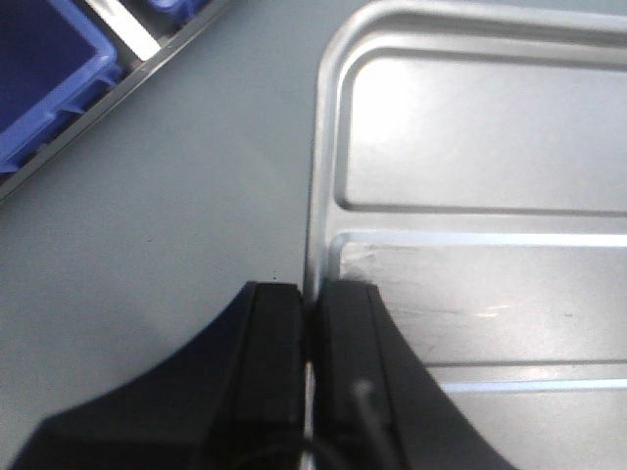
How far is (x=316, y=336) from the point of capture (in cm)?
10.1

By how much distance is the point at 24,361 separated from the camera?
3.275 ft

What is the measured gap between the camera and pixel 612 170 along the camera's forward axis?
132 millimetres

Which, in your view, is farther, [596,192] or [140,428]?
[596,192]

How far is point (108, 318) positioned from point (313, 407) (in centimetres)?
102.0

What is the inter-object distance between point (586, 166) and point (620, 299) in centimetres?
4.3

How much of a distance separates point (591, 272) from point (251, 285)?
0.099m

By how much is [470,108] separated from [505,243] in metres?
0.037

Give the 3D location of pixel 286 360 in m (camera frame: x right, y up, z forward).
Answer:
(-0.003, -0.025, 0.082)

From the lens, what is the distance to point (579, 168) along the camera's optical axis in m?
0.130

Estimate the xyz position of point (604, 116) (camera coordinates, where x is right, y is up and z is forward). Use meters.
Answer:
(0.080, 0.026, 0.129)

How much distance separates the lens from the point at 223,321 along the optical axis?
0.093 meters

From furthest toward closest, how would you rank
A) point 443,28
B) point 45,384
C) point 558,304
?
point 45,384
point 558,304
point 443,28

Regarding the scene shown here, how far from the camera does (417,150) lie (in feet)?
0.408

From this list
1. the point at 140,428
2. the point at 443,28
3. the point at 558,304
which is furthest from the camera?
the point at 558,304

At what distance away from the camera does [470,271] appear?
0.131 meters

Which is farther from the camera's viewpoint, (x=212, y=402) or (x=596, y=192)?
(x=596, y=192)

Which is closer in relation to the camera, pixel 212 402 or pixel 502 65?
pixel 212 402

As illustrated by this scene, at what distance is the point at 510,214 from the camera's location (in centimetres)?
13.0

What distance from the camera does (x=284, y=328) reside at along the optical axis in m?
0.093

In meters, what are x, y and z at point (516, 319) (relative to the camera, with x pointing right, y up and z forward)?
(0.061, -0.030, 0.139)

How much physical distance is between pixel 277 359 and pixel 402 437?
26 mm
